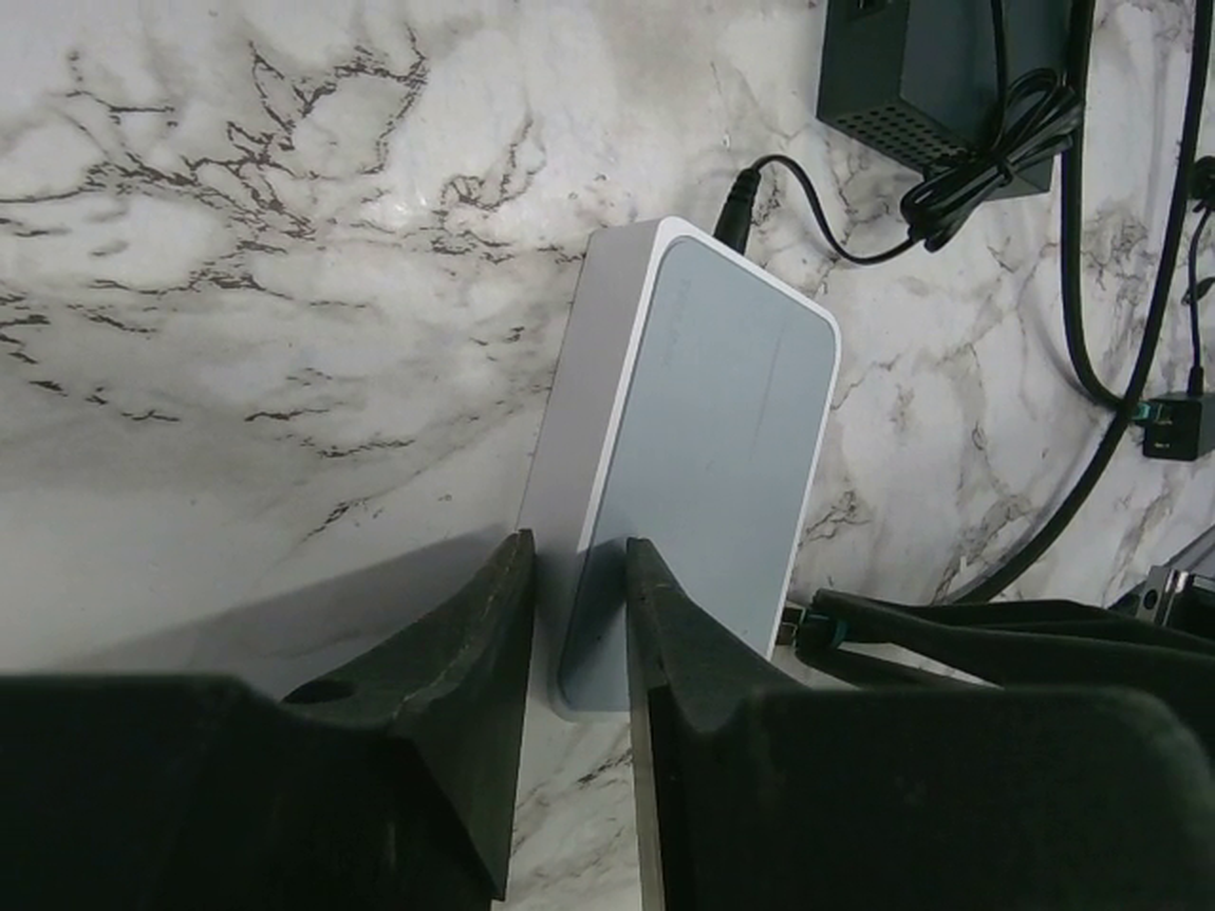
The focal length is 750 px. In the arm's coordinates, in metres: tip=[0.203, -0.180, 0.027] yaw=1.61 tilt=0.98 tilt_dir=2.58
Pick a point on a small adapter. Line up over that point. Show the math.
Small adapter: pixel (1179, 422)
Spot straight below the gripper: (580, 558)
Error right in the image ≈ 0.425 m
Error up in the image ≈ 0.008 m
Image right, in the arm's axes = (cos(yaw), sin(yaw)) = (cos(1.61), sin(1.61)) = (-0.039, 0.999)
Image up, in the arm's axes = (-sin(yaw), cos(yaw)) = (-0.999, -0.039)
Move = error right × image right + error up × image up = 0.425 × (-0.039, 0.999) + 0.008 × (-0.999, -0.039) = (-0.025, 0.424) m
Goal = tip + move = (0.203, -0.180) + (-0.025, 0.424) = (0.178, 0.244) m
Length of the move = √((-0.025)² + 0.424²) = 0.425 m
Lined up before moving (within 0.02 m)? 0.425 ≥ 0.02, so no
